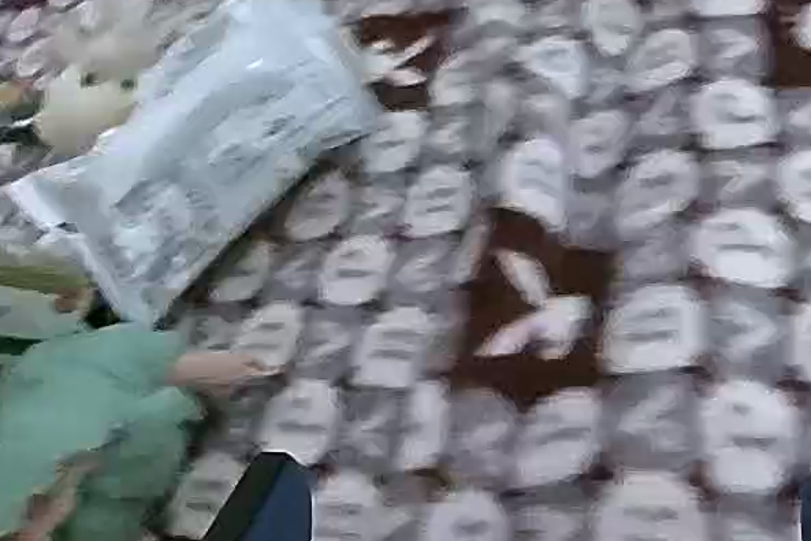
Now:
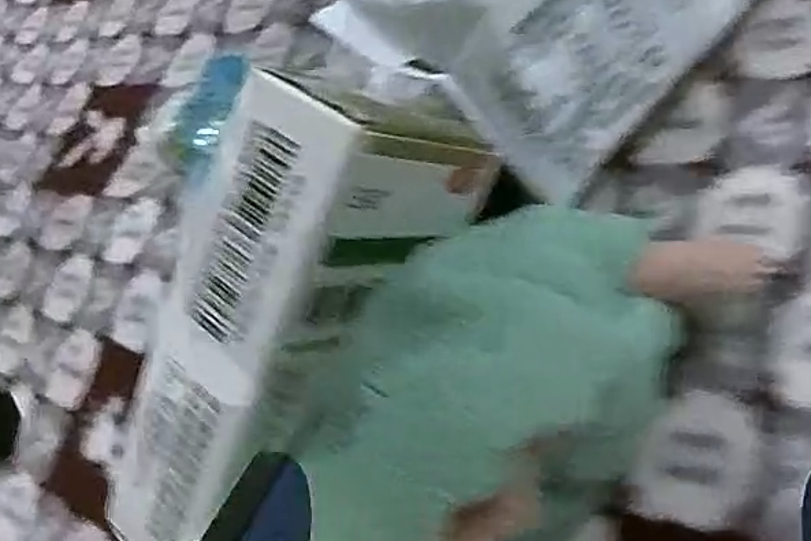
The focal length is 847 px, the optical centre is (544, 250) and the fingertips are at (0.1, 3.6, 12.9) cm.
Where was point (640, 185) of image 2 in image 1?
[209, 315]
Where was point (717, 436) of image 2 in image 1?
[220, 481]
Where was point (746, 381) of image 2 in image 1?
[244, 446]
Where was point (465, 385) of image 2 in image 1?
[42, 431]
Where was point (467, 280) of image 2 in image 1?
[50, 366]
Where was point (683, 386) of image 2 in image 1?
[204, 449]
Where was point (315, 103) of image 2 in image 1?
out of view
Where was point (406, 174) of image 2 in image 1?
[22, 298]
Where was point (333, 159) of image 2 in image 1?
out of view
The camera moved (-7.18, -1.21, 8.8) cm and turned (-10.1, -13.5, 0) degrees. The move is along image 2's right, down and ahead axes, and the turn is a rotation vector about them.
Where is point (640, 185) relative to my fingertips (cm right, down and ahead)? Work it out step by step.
Match in image 1: (209, 315)
Lens distortion: too large to triangulate
Depth by eye ≈ 20.7 cm
Right of the camera = (x − centre x) × depth / focal length = (640 − 544) × 20.7 / 847 = 2.3 cm
Down from the camera = (y − centre y) × depth / focal length = (185 − 250) × 20.7 / 847 = -1.6 cm
From the fingertips = (right, down, depth) − fingertips = (2.3, -1.6, 20.7) − (0.1, 3.6, 12.9) = (2.2, -5.2, 7.8) cm
Between the fingers? no
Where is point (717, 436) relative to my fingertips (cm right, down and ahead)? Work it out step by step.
Match in image 1: (220, 481)
Lens distortion: too large to triangulate
Depth by eye ≈ 16.5 cm
Right of the camera ≈ 3.5 cm
Down from the camera ≈ 3.7 cm
From the fingertips = (right, down, depth) − fingertips = (3.5, 3.7, 16.5) − (0.1, 3.6, 12.9) = (3.4, 0.1, 3.6) cm
Between the fingers? no
